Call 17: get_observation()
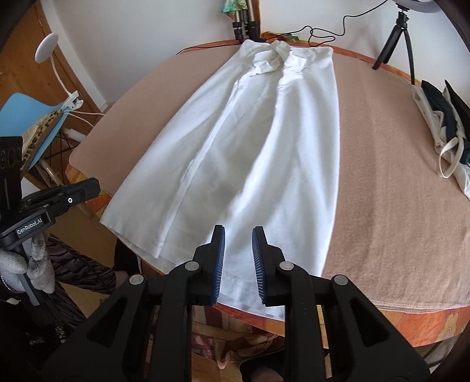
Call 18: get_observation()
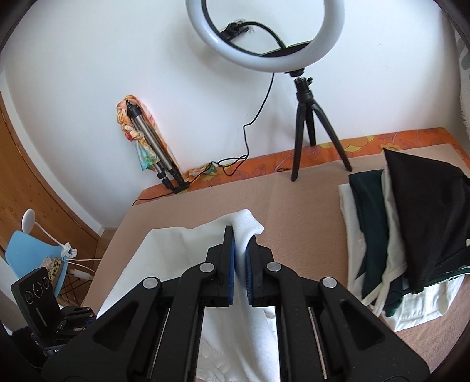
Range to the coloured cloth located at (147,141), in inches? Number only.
18.9
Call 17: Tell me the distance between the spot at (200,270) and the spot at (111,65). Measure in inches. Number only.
52.9
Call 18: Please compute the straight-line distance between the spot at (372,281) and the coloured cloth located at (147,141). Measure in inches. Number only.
23.3
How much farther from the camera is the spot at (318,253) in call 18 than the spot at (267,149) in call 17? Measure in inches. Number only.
2.3
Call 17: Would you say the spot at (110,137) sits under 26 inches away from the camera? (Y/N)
Y
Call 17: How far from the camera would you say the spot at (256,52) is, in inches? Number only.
13.2
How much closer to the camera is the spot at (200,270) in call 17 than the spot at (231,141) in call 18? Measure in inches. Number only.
16.1
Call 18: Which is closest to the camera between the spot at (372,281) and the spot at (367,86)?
spot at (372,281)
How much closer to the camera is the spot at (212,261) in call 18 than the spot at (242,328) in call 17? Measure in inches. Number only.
11.9
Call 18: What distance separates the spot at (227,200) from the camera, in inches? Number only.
16.8
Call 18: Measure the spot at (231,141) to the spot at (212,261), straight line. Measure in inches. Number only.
16.9
